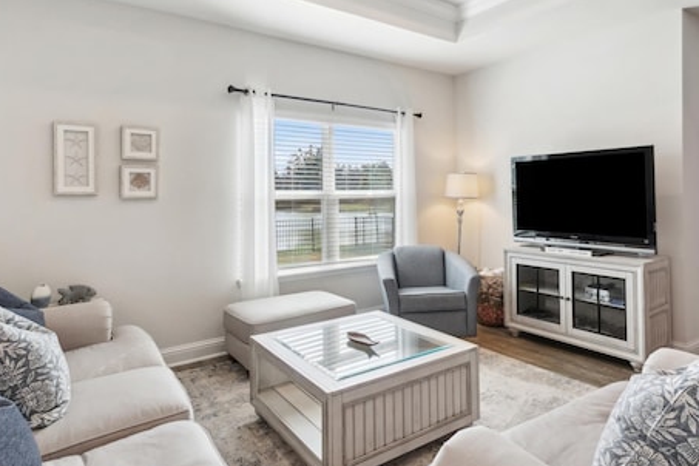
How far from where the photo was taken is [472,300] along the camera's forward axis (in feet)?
12.3

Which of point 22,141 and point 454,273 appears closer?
point 22,141

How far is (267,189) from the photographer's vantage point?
376cm

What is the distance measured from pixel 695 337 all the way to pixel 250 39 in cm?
430

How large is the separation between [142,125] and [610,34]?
3.79m

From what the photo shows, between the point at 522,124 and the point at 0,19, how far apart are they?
4.17 metres

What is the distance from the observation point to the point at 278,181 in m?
3.96

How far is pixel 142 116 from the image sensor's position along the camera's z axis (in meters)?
3.30

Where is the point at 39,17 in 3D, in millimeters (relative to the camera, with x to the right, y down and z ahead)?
(-2027, -1423, 2946)

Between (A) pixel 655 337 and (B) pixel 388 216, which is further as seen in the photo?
(B) pixel 388 216

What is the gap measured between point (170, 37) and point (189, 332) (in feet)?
7.45

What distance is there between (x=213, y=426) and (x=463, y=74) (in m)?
4.22

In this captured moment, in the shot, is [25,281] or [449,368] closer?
[449,368]

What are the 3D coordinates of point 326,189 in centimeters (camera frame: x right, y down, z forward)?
(-21, -43, 422)

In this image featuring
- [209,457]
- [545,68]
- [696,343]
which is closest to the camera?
[209,457]

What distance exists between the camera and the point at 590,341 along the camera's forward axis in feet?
11.0

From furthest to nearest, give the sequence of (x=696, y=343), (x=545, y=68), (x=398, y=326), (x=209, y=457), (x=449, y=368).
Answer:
(x=545, y=68), (x=696, y=343), (x=398, y=326), (x=449, y=368), (x=209, y=457)

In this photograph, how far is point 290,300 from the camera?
11.7 ft

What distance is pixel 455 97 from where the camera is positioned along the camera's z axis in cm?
498

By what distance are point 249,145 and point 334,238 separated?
1.21m

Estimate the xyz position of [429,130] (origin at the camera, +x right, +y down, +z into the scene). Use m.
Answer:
(0.91, -1.16, 4.82)

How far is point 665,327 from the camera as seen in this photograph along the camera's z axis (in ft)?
10.6

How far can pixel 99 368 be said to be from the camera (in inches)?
89.4
